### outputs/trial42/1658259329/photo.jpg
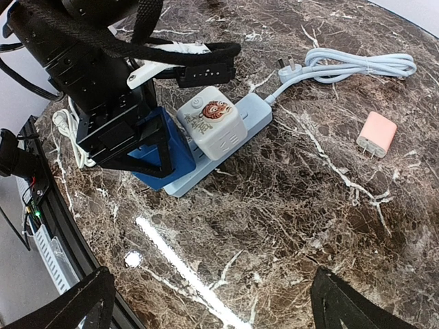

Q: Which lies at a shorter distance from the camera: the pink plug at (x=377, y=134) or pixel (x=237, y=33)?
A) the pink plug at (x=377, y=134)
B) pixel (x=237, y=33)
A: A
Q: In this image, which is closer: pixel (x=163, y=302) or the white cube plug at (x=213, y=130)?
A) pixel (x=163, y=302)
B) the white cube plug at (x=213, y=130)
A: B
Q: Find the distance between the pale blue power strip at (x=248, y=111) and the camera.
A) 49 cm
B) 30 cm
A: B
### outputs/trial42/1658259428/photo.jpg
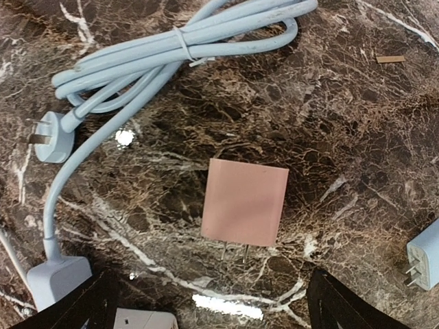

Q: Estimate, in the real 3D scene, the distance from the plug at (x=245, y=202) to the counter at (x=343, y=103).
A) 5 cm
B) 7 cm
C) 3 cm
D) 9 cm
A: D
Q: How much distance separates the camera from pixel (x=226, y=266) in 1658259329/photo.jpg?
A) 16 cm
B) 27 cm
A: B
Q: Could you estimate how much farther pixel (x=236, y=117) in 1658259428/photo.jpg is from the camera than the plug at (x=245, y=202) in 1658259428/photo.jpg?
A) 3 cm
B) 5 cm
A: A
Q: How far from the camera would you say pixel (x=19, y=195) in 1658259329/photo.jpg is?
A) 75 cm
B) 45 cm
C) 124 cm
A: B
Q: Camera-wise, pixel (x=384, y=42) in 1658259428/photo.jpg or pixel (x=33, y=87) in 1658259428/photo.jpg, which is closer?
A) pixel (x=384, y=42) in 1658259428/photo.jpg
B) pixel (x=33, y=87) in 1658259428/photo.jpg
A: A
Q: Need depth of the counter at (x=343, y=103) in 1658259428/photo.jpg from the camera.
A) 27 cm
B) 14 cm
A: B
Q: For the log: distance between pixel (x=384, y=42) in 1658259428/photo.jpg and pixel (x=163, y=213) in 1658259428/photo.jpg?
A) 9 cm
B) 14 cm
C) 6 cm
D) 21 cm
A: D
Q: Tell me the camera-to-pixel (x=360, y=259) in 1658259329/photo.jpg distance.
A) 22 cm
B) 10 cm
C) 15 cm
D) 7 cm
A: A
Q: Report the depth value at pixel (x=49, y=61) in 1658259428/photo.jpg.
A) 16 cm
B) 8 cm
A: A
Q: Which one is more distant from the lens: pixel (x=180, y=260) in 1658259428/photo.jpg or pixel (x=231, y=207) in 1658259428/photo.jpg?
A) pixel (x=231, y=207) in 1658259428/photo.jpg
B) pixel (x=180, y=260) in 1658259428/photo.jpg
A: B
